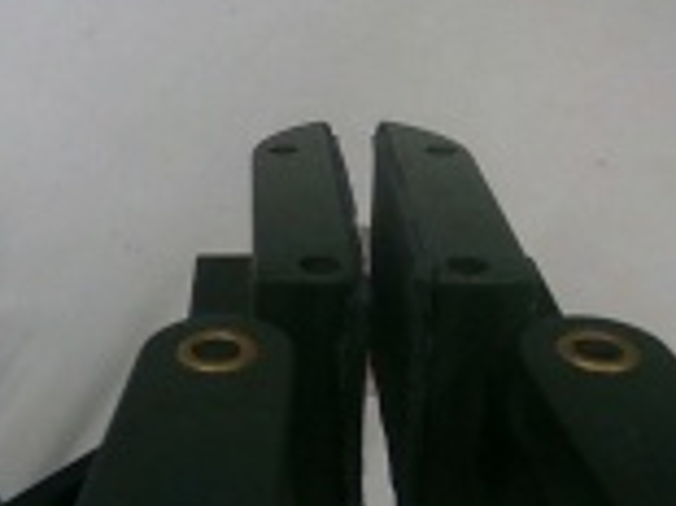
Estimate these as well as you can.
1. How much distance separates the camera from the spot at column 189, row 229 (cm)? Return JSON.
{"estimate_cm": 16.5}
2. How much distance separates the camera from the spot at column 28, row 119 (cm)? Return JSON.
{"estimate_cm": 17.3}
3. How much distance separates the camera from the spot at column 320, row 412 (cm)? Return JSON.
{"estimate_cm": 8.6}
